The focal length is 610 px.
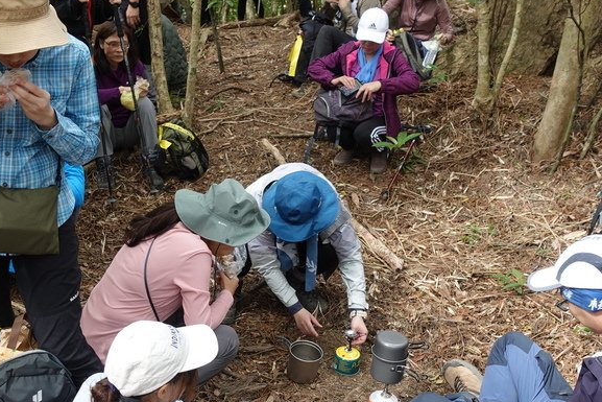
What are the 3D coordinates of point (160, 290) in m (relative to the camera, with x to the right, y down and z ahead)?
(-0.68, 0.43, 2.86)

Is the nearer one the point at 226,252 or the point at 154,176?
the point at 226,252

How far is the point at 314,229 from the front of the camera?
3511 mm

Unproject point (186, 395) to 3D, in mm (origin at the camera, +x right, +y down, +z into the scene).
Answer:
(-482, 816, 2467)

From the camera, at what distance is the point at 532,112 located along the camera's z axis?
5893 mm

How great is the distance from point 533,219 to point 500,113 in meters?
1.45

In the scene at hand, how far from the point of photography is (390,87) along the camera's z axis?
5.32 metres

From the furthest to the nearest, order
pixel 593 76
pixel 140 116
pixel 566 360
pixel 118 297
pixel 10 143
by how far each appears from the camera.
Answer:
pixel 593 76
pixel 140 116
pixel 566 360
pixel 118 297
pixel 10 143

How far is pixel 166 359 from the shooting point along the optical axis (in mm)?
2119

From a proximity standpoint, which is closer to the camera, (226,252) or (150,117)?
(226,252)

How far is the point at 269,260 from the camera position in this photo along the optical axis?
11.7ft

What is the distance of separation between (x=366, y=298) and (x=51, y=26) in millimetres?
2627

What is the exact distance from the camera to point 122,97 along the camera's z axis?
4767 millimetres

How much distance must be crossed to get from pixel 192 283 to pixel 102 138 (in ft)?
7.42

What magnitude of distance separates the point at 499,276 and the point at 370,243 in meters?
0.91

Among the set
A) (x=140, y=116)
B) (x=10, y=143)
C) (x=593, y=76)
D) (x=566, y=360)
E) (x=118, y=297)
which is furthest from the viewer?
(x=593, y=76)

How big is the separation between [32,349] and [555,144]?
4443 mm

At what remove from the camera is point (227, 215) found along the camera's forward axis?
300 centimetres

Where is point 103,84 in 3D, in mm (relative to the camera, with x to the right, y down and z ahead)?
(-1603, -947, 4850)

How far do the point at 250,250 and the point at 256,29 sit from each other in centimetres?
631

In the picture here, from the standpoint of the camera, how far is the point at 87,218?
452cm

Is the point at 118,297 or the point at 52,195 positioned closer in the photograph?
the point at 52,195

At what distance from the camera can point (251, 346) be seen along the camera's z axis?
3.70m
